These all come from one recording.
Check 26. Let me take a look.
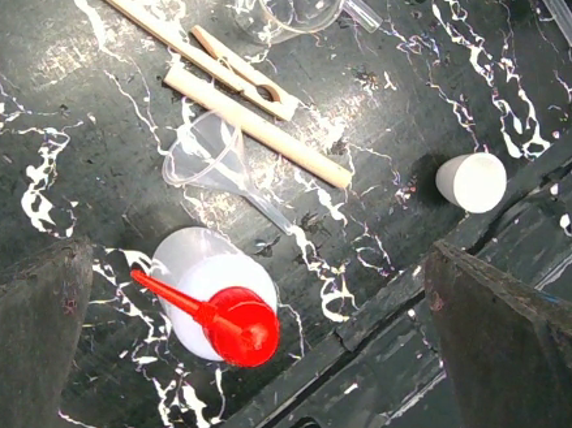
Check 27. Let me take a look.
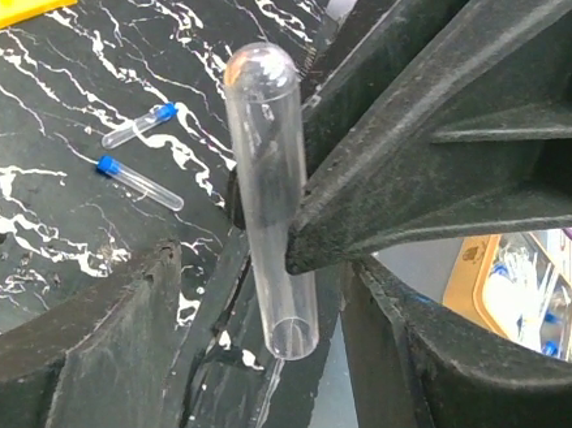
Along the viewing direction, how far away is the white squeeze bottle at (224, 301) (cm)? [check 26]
about 27.4 cm
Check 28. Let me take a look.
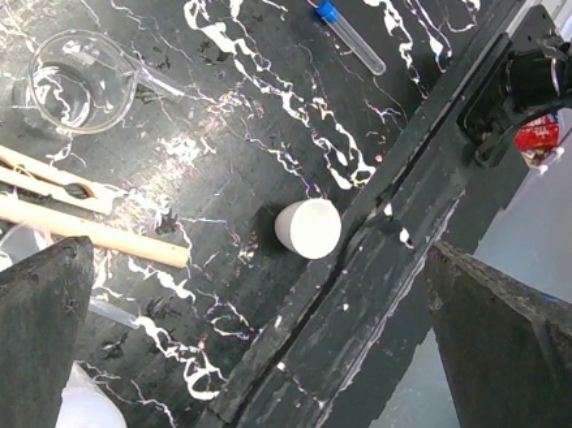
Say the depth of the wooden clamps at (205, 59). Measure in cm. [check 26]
about 36.6 cm
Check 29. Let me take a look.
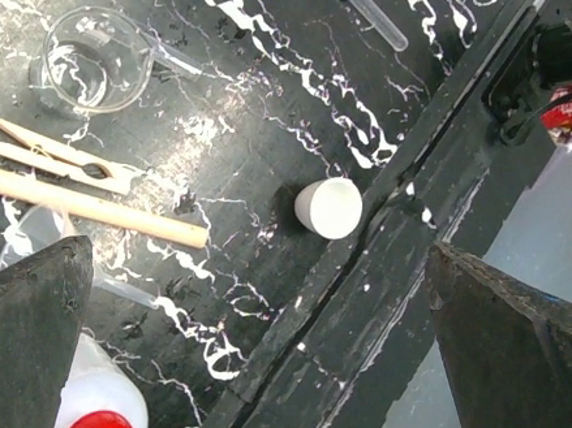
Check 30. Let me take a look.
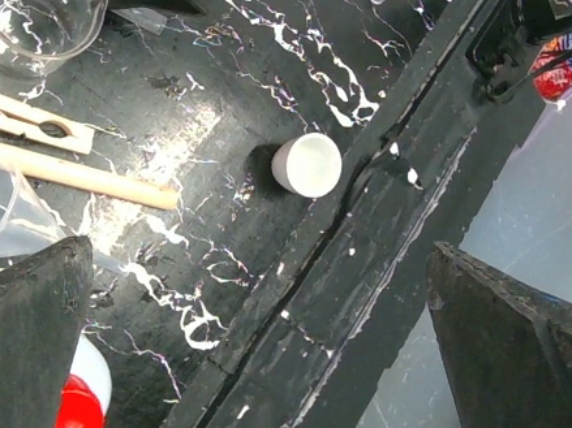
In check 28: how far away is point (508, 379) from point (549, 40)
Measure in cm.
about 62.9 cm
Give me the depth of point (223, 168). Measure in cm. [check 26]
about 36.9 cm
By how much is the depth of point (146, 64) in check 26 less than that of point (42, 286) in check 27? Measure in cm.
5.6 cm
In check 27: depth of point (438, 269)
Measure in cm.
about 74.4 cm
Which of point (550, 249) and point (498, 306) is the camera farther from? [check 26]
point (550, 249)
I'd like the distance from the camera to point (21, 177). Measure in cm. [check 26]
about 34.8 cm
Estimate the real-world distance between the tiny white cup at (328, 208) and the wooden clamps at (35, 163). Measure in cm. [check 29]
about 20.2 cm
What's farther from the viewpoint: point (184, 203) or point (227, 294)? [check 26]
point (184, 203)
